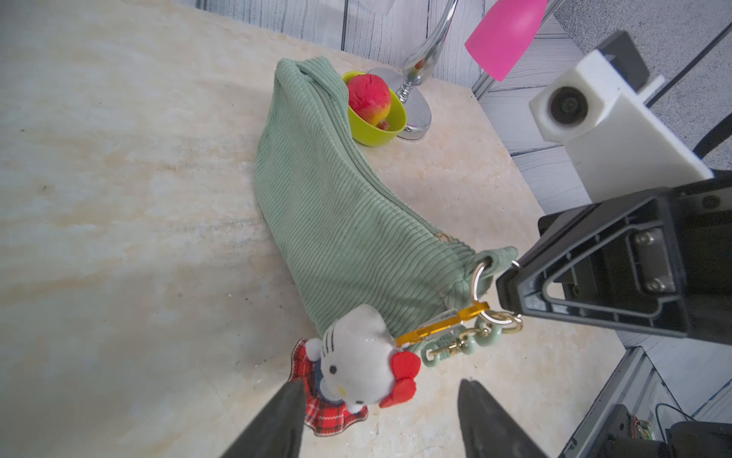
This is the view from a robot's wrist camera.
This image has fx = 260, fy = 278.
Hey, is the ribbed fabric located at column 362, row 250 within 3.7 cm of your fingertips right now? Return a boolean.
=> false
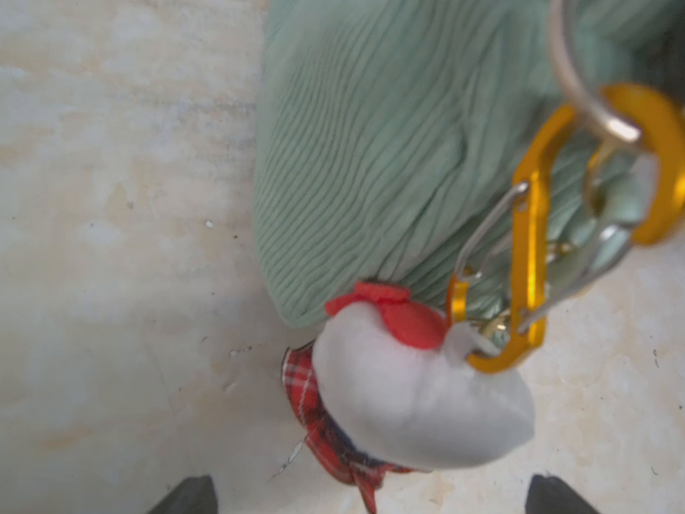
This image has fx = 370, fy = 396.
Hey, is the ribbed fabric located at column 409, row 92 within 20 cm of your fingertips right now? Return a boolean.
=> true
